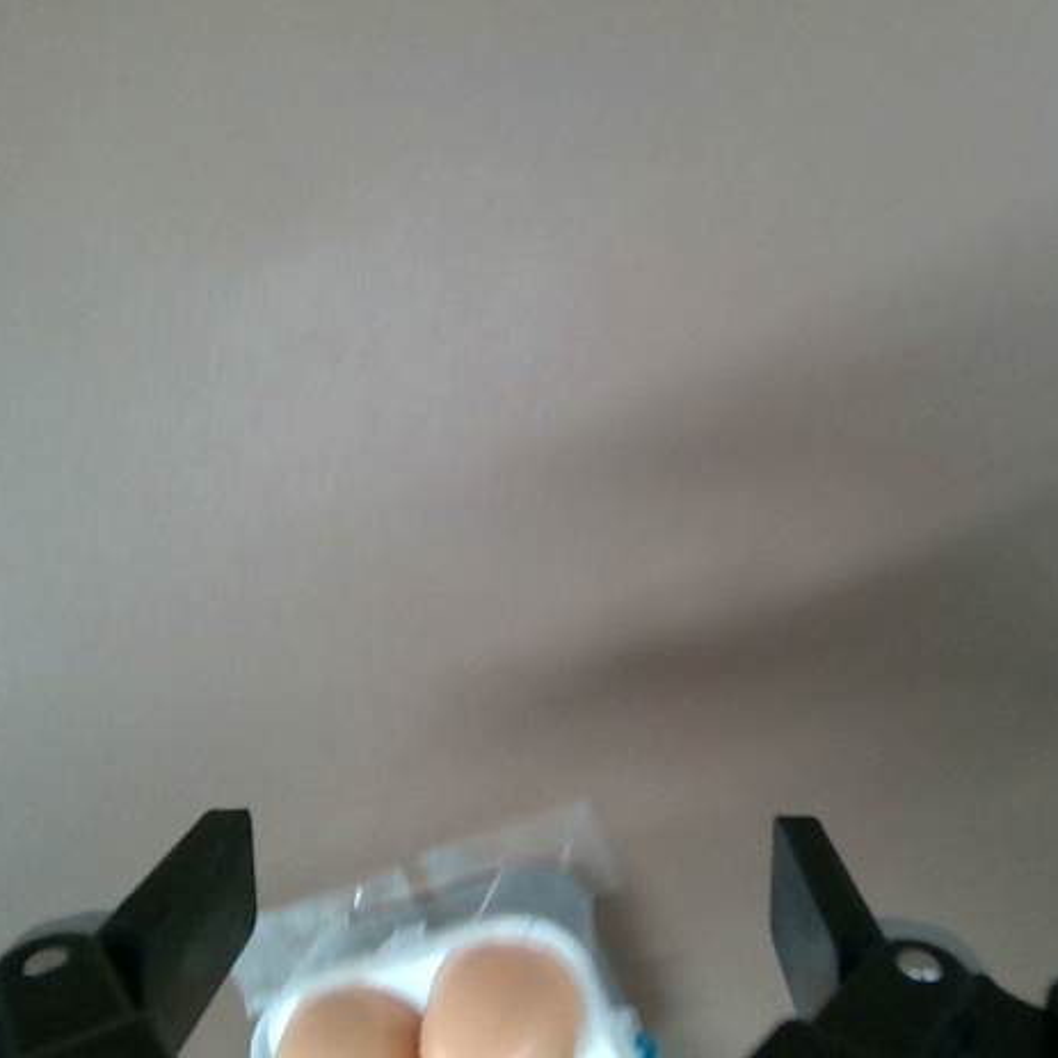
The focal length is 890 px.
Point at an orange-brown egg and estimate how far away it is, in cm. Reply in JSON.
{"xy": [506, 999], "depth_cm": 23.3}
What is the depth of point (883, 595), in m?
0.25
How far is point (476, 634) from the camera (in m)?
0.26
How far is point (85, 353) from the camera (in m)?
0.26
